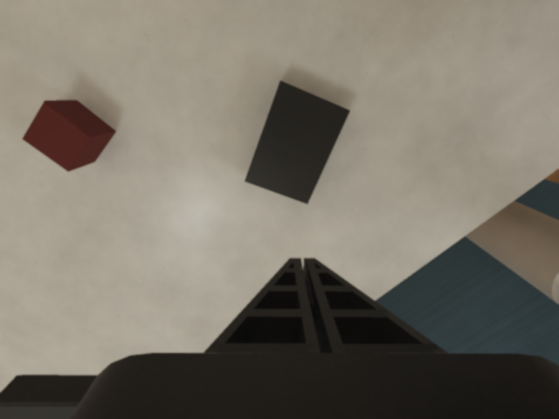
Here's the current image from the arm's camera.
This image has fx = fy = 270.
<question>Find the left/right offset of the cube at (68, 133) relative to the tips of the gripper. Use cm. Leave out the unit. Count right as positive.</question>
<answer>-18.2</answer>
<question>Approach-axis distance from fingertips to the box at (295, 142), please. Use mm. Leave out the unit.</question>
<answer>165</answer>
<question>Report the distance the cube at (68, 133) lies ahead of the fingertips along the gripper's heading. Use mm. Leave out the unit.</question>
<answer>148</answer>
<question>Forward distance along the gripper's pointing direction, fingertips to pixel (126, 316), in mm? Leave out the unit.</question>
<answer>190</answer>
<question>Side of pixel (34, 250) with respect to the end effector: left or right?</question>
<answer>left</answer>
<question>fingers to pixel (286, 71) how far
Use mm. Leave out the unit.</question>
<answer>209</answer>
